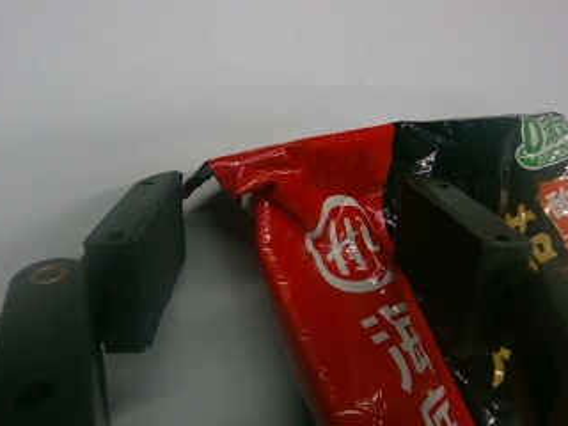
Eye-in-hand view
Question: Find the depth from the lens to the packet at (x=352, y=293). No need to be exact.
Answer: 9 cm

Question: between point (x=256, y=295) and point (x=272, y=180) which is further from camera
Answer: point (x=256, y=295)

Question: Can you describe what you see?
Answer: I see a shiny red and black packet with Asian characters on it, between two dark gripper fingers in front of a plain, pale surface.

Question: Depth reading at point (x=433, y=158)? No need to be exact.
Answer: 11 cm

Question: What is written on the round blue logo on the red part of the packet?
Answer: The logo there is white, not blue.

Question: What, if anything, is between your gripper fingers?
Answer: Part of a shiny packet

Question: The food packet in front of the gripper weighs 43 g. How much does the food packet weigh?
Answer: The food packet weighs 43 g.

